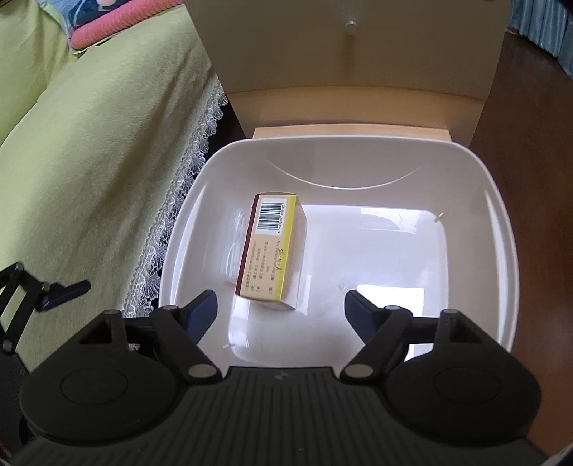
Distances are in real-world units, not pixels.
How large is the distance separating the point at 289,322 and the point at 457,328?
0.738 ft

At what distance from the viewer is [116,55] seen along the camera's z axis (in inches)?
12.93

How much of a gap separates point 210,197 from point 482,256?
27.1cm

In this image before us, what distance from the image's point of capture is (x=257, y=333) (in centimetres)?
28.6

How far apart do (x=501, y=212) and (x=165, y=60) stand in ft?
1.765

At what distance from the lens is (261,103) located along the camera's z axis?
1.243 ft

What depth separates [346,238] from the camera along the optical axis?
0.997ft

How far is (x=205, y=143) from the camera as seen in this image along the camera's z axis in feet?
1.810

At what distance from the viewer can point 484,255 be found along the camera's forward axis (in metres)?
0.189

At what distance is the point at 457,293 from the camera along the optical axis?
0.761ft

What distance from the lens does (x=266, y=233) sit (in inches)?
9.81

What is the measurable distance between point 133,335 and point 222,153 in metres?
0.214

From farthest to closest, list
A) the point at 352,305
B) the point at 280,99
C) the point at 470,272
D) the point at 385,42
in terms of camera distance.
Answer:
the point at 280,99 → the point at 385,42 → the point at 470,272 → the point at 352,305

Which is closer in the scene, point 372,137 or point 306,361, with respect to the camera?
point 372,137

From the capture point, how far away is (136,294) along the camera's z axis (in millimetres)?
370

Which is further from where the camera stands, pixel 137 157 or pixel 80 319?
pixel 137 157

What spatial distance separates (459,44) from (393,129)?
0.564 feet

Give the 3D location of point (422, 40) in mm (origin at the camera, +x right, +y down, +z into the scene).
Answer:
(169, -228, 226)

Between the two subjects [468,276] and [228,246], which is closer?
[468,276]

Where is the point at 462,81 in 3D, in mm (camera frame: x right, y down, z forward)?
(242, -200, 255)

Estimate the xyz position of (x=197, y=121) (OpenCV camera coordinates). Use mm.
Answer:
(-185, -242, 538)

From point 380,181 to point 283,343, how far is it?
0.671 ft

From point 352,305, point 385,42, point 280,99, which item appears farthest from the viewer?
point 280,99
